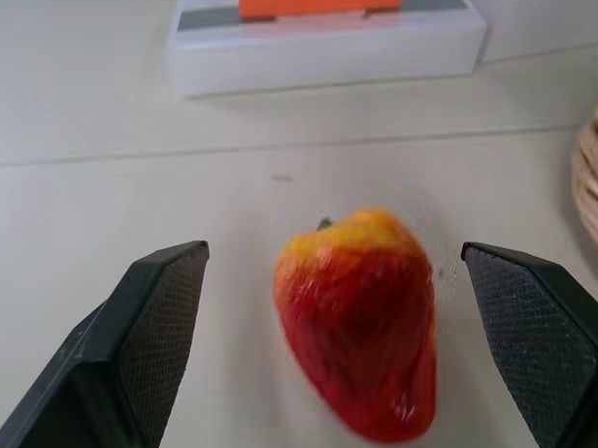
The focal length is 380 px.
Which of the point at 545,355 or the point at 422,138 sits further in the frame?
the point at 422,138

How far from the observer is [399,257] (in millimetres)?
102

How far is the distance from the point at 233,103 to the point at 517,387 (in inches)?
8.27

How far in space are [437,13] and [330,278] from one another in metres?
0.20

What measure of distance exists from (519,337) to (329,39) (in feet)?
0.64

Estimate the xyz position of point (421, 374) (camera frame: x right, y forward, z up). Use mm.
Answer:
(34, 105, -42)

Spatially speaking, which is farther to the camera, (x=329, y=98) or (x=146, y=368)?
(x=329, y=98)

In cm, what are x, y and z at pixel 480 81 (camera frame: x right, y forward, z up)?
(11.2, 23.5, 8.8)

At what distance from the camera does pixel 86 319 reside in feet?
0.21

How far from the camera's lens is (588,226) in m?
0.15

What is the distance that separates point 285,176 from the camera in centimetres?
19.3

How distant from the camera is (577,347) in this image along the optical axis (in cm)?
6.0

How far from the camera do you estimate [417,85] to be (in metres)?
0.24

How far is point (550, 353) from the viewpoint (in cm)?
6.6

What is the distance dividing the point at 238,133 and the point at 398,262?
0.15m

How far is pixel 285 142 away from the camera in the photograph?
0.21 meters

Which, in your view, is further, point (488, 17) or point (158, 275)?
point (488, 17)
